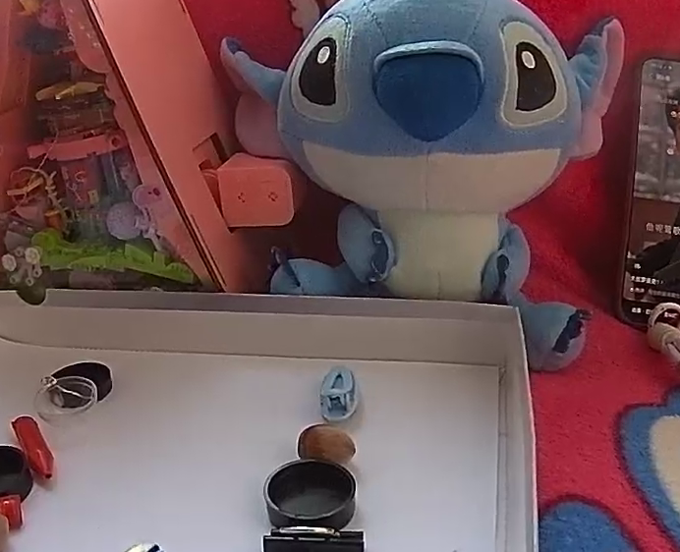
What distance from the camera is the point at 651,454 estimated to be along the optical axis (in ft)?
0.901

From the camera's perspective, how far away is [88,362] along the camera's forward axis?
367 millimetres

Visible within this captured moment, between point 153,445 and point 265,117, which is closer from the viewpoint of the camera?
point 153,445

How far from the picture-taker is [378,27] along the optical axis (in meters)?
0.315

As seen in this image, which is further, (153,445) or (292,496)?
(153,445)

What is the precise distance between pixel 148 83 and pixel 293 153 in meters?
0.082

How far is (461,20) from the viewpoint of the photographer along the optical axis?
1.018 feet

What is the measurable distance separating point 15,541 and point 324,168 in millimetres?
217

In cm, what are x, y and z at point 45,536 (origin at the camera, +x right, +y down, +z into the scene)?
(-11.4, 9.5, 25.0)

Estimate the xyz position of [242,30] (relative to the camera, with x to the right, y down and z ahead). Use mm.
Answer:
(-60, -149, 425)

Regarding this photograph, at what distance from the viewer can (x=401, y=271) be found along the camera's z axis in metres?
0.348

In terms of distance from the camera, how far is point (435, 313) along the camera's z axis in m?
0.339

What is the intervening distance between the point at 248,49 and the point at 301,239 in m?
0.128

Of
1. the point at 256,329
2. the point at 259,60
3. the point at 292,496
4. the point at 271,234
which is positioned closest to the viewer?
the point at 292,496

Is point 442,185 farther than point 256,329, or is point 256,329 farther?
point 256,329

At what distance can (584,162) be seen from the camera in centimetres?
40.8

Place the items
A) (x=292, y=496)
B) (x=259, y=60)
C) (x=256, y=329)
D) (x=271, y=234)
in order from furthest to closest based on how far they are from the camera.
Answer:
(x=259, y=60) → (x=271, y=234) → (x=256, y=329) → (x=292, y=496)

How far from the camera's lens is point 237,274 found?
0.381 m

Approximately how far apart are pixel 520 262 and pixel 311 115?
0.123 m

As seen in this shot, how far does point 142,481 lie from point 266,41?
26.9cm

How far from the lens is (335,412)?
1.024ft

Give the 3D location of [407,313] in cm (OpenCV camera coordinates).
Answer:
(3.1, 1.8, 34.3)

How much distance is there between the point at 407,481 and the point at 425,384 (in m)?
0.067
